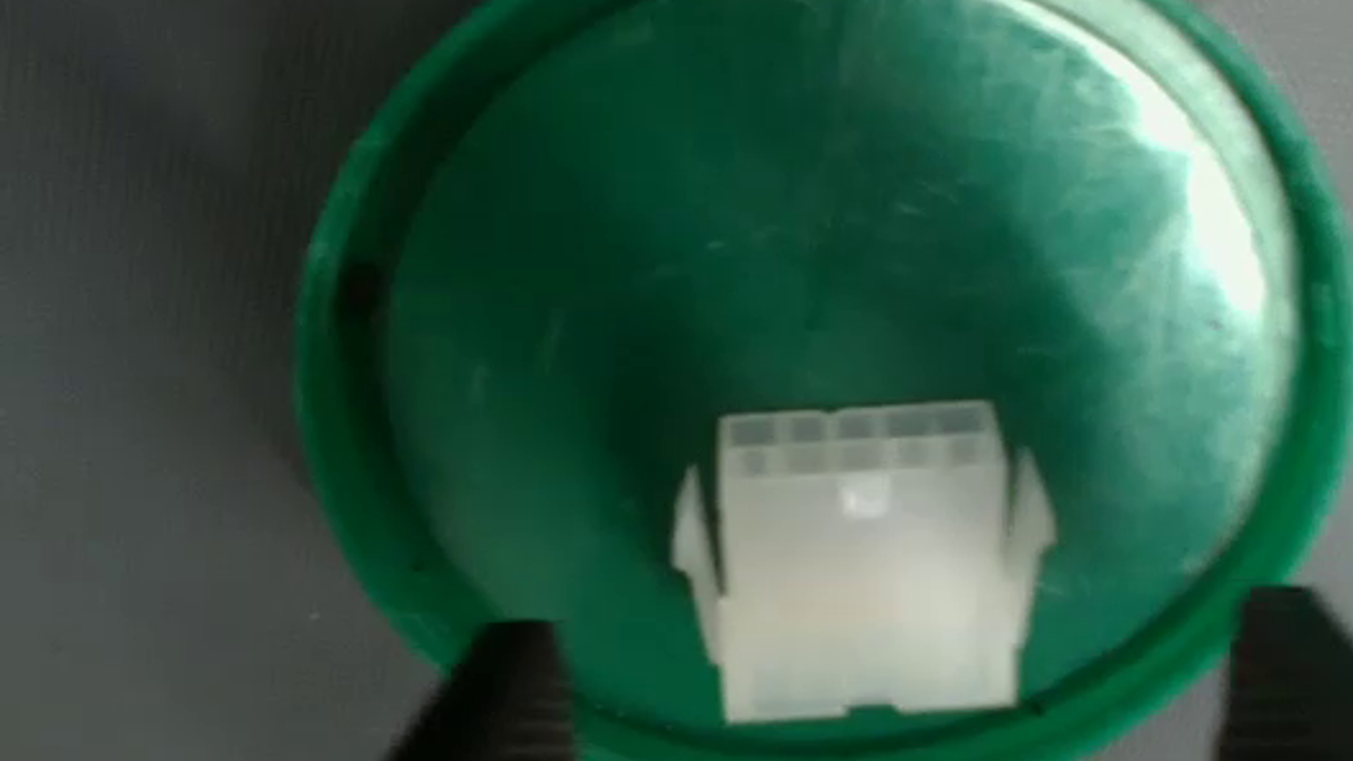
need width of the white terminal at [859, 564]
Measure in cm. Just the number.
3.0
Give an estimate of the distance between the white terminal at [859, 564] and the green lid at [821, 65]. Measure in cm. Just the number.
4.0
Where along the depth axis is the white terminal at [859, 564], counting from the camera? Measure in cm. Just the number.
12.6
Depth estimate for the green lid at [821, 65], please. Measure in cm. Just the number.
12.2
